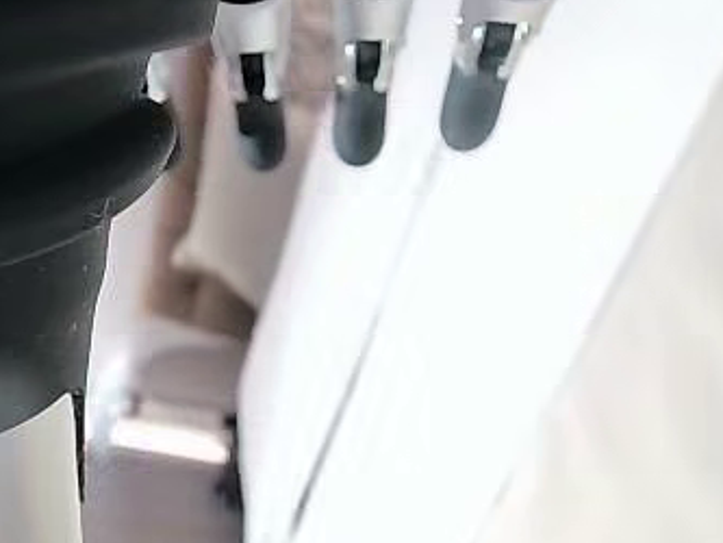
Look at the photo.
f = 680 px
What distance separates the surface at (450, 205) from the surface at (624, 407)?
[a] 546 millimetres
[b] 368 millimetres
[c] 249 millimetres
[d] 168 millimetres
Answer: [b]
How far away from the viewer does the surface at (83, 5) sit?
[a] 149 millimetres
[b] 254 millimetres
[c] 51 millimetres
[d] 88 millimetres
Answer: [c]
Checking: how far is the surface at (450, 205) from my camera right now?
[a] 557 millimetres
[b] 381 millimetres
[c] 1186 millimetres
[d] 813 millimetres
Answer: [d]
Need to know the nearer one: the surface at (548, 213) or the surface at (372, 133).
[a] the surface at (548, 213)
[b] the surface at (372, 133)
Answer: [b]
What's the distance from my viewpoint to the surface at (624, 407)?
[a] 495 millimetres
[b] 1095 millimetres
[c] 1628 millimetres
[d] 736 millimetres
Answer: [a]
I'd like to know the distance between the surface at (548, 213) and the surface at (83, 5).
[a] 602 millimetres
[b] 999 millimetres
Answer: [a]
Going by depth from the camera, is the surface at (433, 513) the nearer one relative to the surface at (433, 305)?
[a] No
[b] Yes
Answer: [b]
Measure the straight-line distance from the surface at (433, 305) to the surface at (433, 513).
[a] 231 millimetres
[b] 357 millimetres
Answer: [a]
